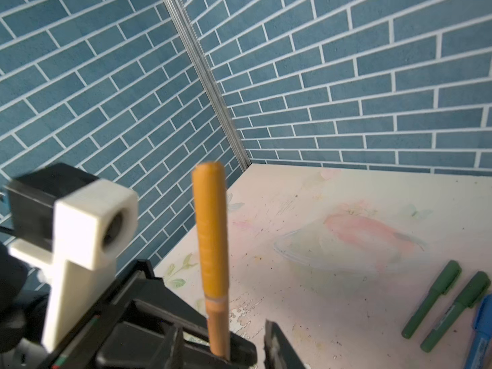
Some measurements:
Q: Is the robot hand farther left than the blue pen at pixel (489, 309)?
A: yep
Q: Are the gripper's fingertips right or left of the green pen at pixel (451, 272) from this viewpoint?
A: left
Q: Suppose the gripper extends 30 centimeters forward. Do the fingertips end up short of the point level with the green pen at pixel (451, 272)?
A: nope
